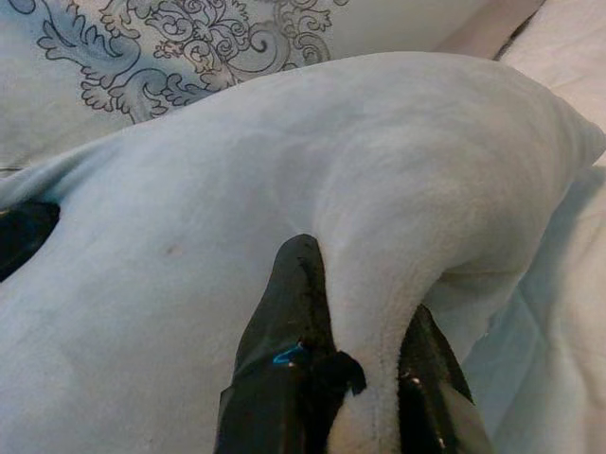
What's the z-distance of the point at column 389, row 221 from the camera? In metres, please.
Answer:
0.073
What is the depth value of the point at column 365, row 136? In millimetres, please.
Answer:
118
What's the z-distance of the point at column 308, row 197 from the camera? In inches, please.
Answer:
4.6
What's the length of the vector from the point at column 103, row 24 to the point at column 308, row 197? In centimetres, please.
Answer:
31.3
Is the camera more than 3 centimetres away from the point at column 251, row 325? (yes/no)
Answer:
yes
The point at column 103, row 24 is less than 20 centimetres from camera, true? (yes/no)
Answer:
no
